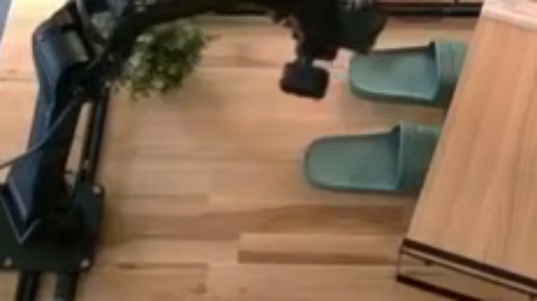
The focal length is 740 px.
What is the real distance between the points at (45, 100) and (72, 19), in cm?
9.8
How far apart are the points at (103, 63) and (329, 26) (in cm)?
30.8
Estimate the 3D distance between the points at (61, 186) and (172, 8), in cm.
30.2
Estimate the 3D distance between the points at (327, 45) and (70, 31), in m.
0.331
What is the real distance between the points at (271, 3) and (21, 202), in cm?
40.6
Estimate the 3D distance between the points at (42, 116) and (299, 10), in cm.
31.5
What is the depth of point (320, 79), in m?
0.978
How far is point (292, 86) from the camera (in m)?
0.979
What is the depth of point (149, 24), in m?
0.756
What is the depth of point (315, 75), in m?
0.978
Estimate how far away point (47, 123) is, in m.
0.815
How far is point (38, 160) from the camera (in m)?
0.865
